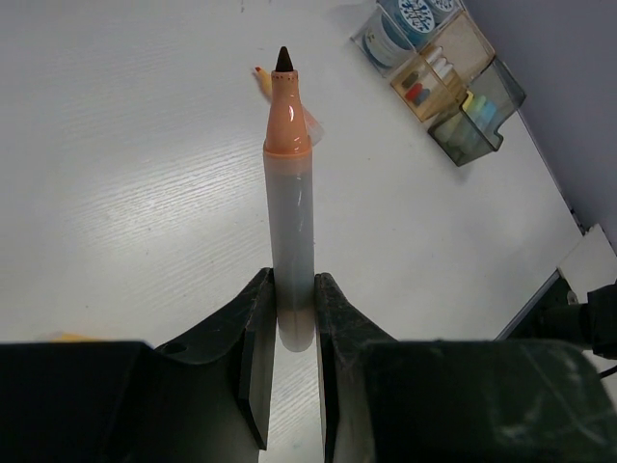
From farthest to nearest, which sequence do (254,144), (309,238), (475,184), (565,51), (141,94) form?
(565,51)
(475,184)
(254,144)
(141,94)
(309,238)

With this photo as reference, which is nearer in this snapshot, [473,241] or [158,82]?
[158,82]

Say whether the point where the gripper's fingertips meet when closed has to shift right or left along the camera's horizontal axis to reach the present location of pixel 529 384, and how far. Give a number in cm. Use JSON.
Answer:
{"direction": "right", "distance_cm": 2.6}

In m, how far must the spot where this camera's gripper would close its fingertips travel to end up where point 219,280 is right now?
0.207

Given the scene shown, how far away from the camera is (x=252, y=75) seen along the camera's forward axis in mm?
412

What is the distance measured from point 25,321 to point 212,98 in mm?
253

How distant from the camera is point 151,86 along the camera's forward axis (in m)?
0.353

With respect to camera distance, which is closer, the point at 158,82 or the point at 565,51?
the point at 158,82

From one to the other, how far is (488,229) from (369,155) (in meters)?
0.221

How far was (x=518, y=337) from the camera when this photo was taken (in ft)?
1.694

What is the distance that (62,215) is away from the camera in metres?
0.292

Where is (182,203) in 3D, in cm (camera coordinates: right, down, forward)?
(-11.6, -3.1, 34.1)

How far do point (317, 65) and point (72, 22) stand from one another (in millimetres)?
257

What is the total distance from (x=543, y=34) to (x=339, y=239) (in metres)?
0.564

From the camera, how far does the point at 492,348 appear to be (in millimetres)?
35

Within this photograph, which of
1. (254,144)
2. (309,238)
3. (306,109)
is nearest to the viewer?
(309,238)

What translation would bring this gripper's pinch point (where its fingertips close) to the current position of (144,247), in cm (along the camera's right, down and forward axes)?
(-13.5, -0.7, 16.6)

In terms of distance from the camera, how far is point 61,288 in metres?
0.280

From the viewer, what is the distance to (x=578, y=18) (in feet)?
1.986

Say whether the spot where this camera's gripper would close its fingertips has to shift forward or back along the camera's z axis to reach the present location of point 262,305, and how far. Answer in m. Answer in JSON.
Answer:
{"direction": "back", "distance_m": 0.045}

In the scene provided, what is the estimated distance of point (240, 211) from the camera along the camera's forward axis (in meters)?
0.366

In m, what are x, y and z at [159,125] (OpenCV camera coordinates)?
(-0.141, -0.103, 0.348)

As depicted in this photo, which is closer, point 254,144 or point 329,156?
point 254,144

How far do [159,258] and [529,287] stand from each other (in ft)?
1.710

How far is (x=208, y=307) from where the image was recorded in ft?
1.080

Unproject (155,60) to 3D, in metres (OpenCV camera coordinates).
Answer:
(-0.151, -0.171, 0.362)

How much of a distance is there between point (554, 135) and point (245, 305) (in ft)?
2.574
